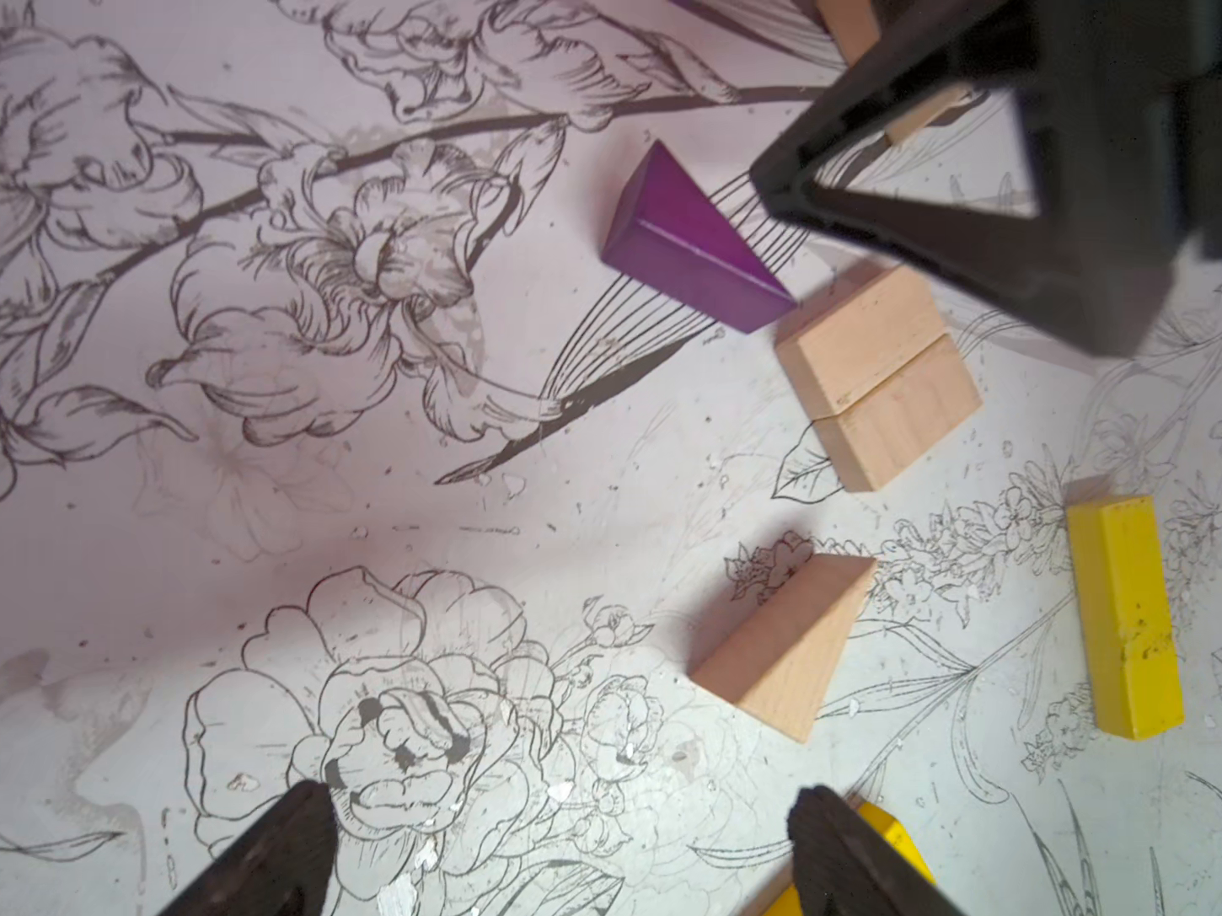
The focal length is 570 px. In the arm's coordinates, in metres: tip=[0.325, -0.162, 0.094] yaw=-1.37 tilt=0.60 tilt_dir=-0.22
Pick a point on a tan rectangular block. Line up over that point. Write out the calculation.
Tan rectangular block: at (883, 433)
Spot straight below the gripper: (494, 690)
Offset right in the image ≈ 0.134 m
Offset up in the image ≈ 0.079 m
Image right, in the arm's axes = (cos(yaw), sin(yaw)) = (cos(-1.37), sin(-1.37)) = (0.199, -0.980)
Image up, in the arm's axes = (-sin(yaw), cos(yaw)) = (0.980, 0.199)
Move = offset right × image right + offset up × image up = 0.134 × (0.199, -0.980) + 0.079 × (0.980, 0.199) = (0.104, -0.116) m
New position = tip + move = (0.325, -0.162) + (0.104, -0.116) = (0.429, -0.278) m
Distance to move = √(0.104² + (-0.116)²) = 0.156 m
Lined up to begin with (within 0.02 m)? 0.156 ≥ 0.02, so no
